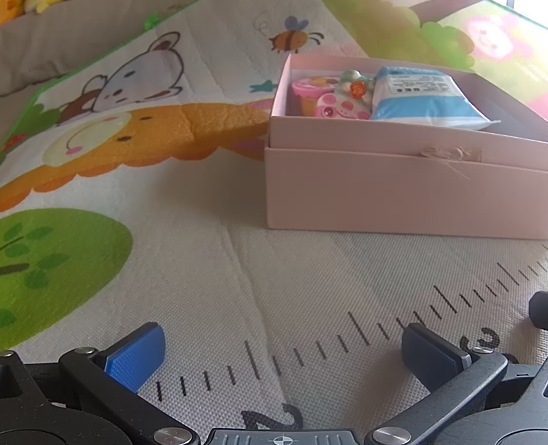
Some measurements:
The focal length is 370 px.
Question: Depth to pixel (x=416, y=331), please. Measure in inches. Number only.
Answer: 4.8

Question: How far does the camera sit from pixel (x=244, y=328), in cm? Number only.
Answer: 16.0

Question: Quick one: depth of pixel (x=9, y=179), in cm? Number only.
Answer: 30.4

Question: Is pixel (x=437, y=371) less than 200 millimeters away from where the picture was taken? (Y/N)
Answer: Y

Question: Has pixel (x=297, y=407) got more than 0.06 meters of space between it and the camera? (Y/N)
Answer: Y

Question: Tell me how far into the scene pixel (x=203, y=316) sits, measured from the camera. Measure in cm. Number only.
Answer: 16.5

